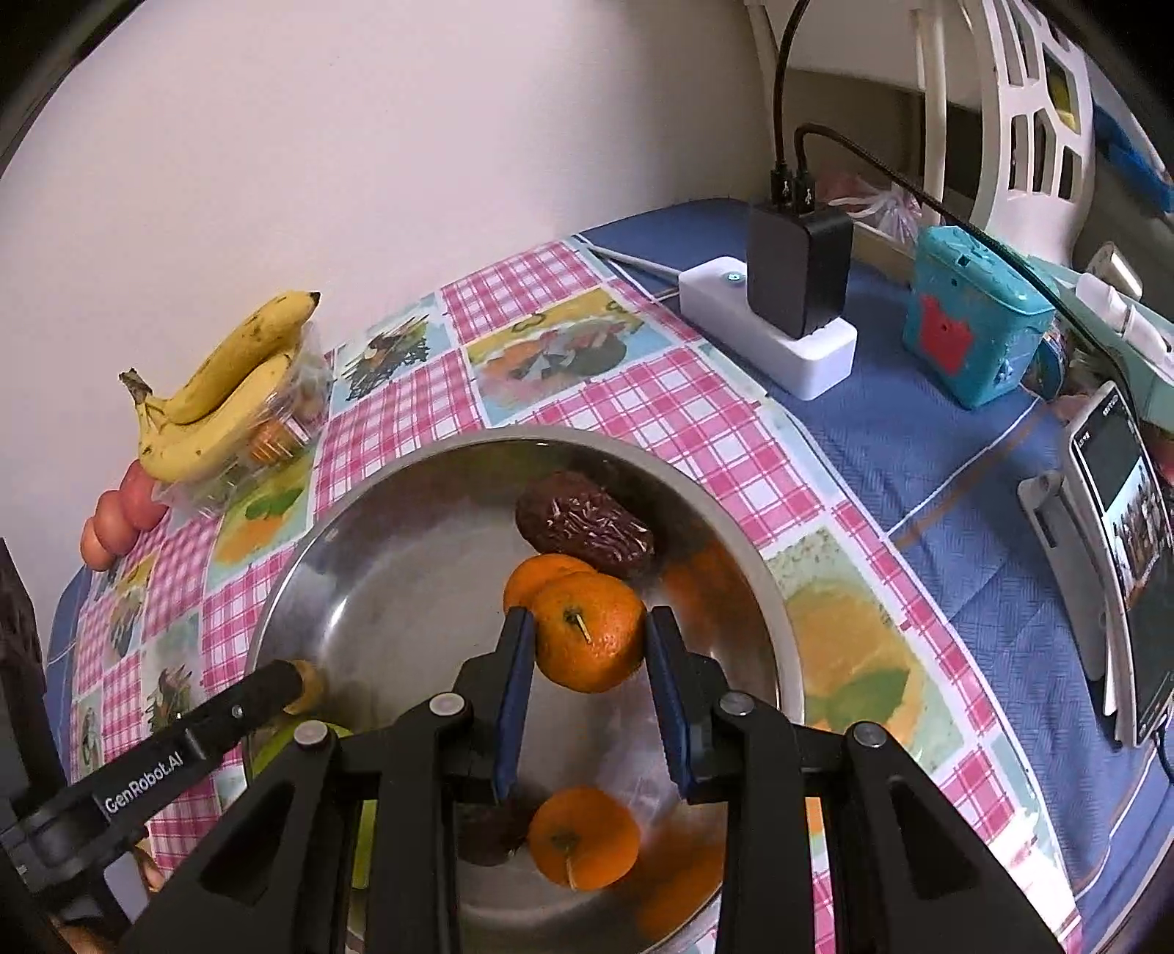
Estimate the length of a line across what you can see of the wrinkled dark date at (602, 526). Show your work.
True span ≈ 5.6 cm
Edge pixels: (518, 499), (655, 544)
Apparent span = √((655 − 518)² + (544 − 499)²) = 144 px
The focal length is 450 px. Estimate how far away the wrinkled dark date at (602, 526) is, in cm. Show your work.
Distance from the camera = focal length × true span ÷ apparent span = 450 × 5.6 ÷ 144 = 17.5 cm
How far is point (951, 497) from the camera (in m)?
0.16
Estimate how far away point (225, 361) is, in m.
0.26
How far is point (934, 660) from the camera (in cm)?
13.0
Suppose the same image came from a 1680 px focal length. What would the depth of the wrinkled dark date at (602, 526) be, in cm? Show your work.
Distance from the camera = focal length × true span ÷ apparent span = 1680 × 5.6 ÷ 144 = 65.3 cm
